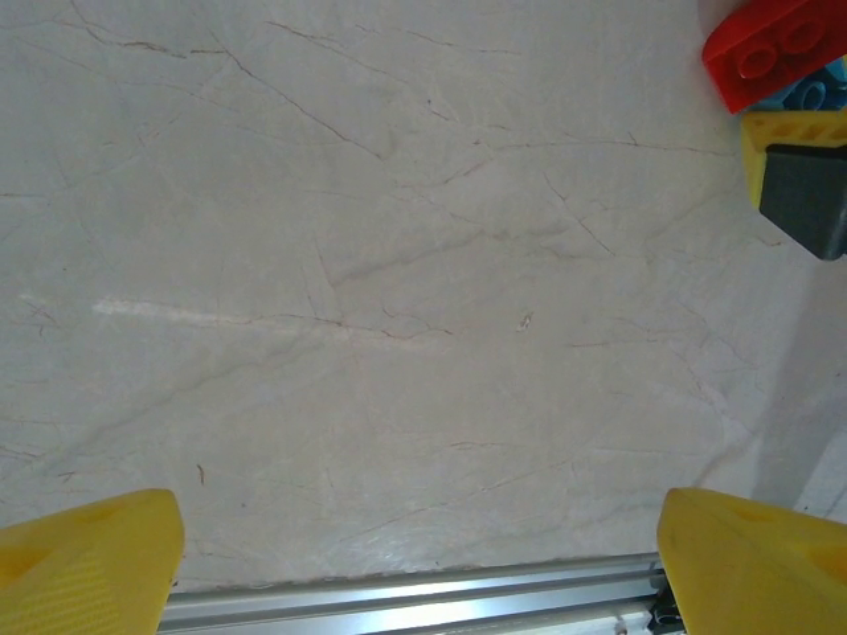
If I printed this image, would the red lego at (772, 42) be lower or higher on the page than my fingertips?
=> Higher.
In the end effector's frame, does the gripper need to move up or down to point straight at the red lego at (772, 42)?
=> up
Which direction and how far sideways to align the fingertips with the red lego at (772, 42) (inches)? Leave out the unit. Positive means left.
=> -5.5
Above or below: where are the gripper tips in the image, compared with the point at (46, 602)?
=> Above.
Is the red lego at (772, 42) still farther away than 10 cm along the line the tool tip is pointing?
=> Yes.
